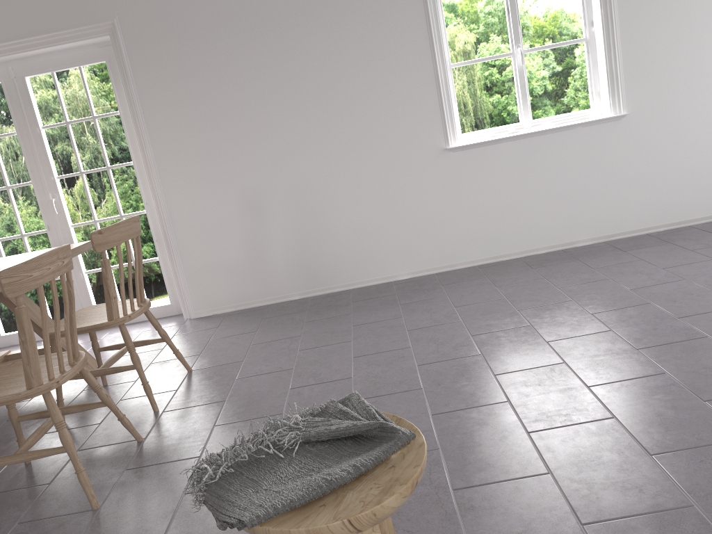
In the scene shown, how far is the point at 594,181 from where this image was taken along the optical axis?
430 cm

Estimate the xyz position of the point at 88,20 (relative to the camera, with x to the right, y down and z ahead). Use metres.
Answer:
(-1.75, -1.61, 4.03)

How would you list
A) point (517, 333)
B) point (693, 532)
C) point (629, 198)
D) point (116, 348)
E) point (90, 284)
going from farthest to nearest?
point (90, 284) > point (629, 198) > point (116, 348) > point (517, 333) > point (693, 532)

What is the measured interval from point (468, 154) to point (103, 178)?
2616 mm

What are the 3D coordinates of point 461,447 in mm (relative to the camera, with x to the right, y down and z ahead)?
(361, 619, 2114)

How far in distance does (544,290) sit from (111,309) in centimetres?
235

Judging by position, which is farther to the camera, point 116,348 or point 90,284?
point 90,284

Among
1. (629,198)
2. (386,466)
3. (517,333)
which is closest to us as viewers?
(386,466)

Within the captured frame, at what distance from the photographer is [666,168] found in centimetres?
429

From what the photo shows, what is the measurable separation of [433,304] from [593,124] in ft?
5.70

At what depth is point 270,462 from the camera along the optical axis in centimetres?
129

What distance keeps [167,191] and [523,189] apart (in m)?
2.49

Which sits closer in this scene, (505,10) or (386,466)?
(386,466)

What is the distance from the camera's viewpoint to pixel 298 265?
4.41m

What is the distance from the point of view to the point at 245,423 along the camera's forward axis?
2.62 m

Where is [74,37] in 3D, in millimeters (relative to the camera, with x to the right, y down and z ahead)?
(-1861, -1516, 4080)

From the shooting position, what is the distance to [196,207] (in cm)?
432

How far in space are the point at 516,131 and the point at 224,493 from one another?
12.3ft

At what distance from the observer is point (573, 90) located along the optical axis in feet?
14.3

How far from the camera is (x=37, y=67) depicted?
4.28 meters

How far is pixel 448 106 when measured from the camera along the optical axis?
4204mm

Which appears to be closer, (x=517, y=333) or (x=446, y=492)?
(x=446, y=492)

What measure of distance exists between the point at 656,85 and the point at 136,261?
3.52 meters
